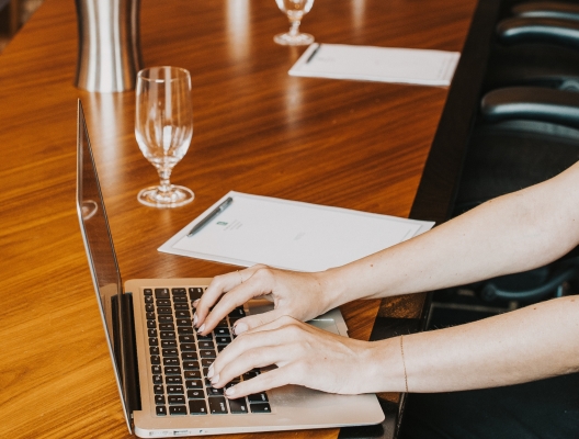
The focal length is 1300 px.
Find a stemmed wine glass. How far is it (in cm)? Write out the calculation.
Location: (163, 130)
Opposite edges: (163, 66), (166, 206)
Span in pixels = sqrt((166 - 163)**2 + (206 - 66)**2) = 140 px
Physical span ~ 16.7 cm
Depth = focal length * physical span / span in pixels = 1300 * 16.7 / 140 = 155.1 cm
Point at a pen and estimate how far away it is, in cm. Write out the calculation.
Location: (211, 216)
Opposite edges: (188, 235), (231, 198)
Span in pixels = sqrt((231 - 188)**2 + (235 - 198)**2) = 57 px
Physical span ~ 6.9 cm
Depth = focal length * physical span / span in pixels = 1300 * 6.9 / 57 = 157.4 cm
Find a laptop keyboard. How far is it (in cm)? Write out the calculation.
Location: (190, 358)
Opposite edges: (155, 288), (219, 414)
Span in pixels = sqrt((219 - 155)**2 + (414 - 288)**2) = 141 px
Physical span ~ 13.7 cm
Depth = focal length * physical span / span in pixels = 1300 * 13.7 / 141 = 126.3 cm
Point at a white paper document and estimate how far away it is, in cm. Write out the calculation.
Location: (288, 235)
Opposite edges: (159, 248), (433, 224)
Span in pixels = sqrt((433 - 159)**2 + (248 - 224)**2) = 275 px
Physical span ~ 31.9 cm
Depth = focal length * physical span / span in pixels = 1300 * 31.9 / 275 = 150.8 cm
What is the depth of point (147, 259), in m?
1.434
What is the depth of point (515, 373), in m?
1.264
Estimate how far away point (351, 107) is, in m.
1.890
